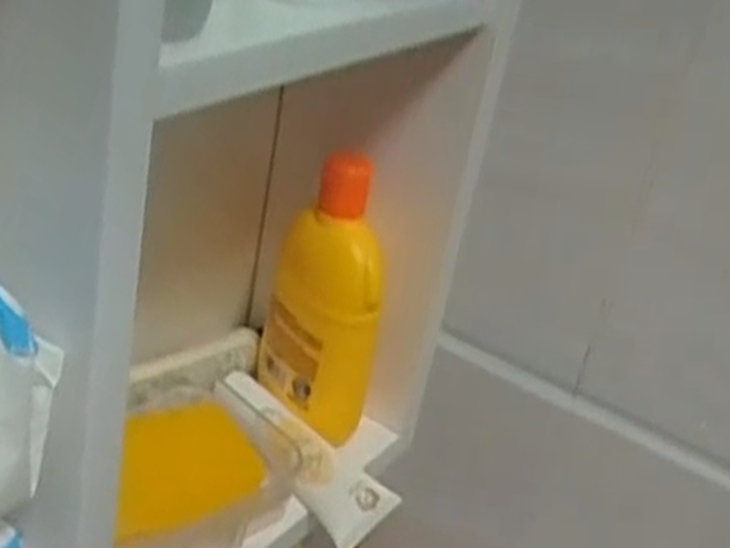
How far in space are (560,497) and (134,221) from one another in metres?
0.403

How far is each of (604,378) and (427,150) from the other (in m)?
0.154

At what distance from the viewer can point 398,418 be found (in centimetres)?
71.7

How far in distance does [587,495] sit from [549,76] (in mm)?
260

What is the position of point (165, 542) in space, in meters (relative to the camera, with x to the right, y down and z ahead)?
(-0.079, 0.106, 0.423)

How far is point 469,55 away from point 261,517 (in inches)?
8.42

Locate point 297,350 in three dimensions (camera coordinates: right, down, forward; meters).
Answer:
(-0.032, 0.036, 0.505)

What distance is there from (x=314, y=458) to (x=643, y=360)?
0.191 meters

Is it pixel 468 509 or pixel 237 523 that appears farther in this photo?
pixel 468 509

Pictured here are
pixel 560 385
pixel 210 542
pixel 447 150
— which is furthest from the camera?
pixel 560 385

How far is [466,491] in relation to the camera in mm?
644

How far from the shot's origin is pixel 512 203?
581 millimetres

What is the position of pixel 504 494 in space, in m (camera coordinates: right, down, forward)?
(0.082, 0.129, 0.636)

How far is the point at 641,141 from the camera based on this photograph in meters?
0.503

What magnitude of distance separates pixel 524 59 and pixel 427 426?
248 millimetres

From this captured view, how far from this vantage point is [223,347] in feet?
1.752

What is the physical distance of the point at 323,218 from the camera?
0.478 m

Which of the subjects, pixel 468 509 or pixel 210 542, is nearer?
pixel 210 542

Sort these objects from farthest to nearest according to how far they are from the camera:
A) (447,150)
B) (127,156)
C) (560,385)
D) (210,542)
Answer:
(560,385) → (447,150) → (210,542) → (127,156)

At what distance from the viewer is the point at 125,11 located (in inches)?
10.12

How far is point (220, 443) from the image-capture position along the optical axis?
0.463 metres

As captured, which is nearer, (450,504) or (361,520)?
(361,520)

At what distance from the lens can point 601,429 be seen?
58.7 centimetres
